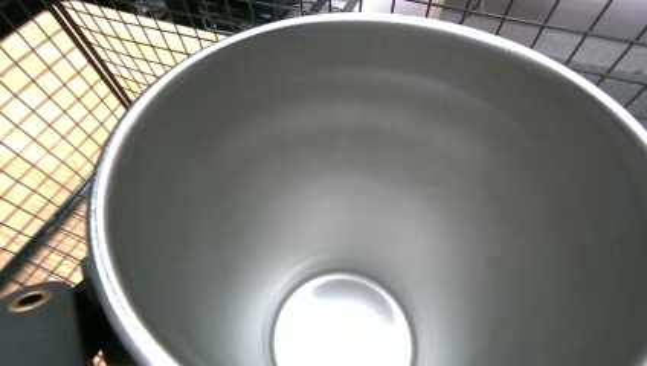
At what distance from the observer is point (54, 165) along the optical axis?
26.9 cm

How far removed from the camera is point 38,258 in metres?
0.223

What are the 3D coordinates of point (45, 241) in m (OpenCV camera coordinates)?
(-0.194, 0.040, 0.229)

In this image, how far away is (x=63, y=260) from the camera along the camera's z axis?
22.2cm

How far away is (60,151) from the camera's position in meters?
0.276

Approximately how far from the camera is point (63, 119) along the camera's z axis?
0.299 meters

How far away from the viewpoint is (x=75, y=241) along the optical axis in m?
0.230

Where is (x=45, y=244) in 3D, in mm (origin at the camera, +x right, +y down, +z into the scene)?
(-192, 42, 227)

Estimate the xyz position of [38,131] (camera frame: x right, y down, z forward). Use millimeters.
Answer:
(-251, -46, 291)

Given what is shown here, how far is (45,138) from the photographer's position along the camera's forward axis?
285 millimetres

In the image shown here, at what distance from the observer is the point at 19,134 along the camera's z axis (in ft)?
0.950

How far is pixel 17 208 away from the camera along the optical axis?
22.7 cm
